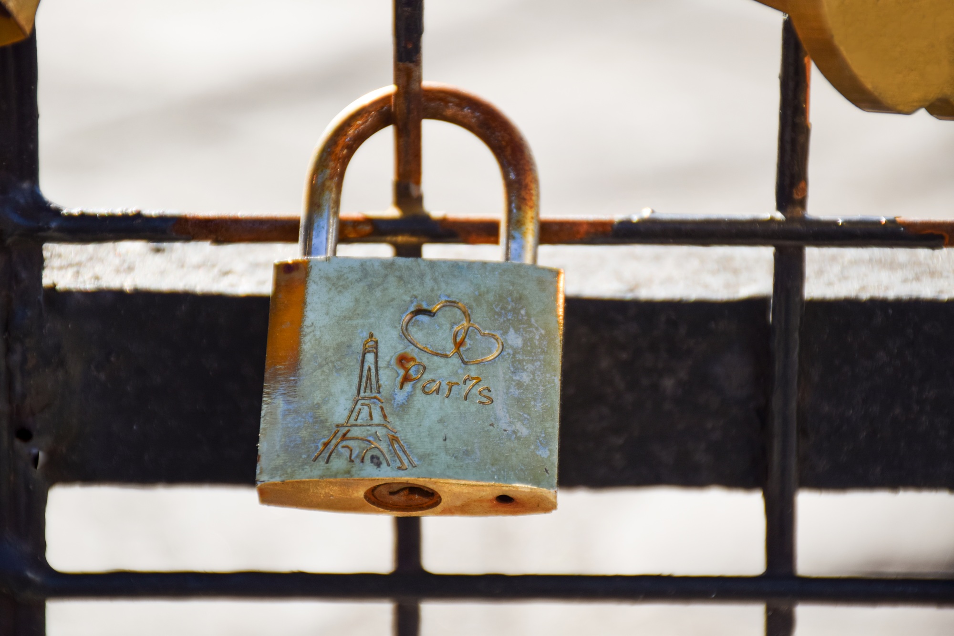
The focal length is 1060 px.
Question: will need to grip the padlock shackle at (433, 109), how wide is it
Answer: Approximately 31 mm.

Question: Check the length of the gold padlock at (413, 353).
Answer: Approximately 55 mm.

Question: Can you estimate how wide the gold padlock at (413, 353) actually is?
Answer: Approximately 38 mm.

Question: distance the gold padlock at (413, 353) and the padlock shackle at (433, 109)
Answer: Approximately 37 mm.

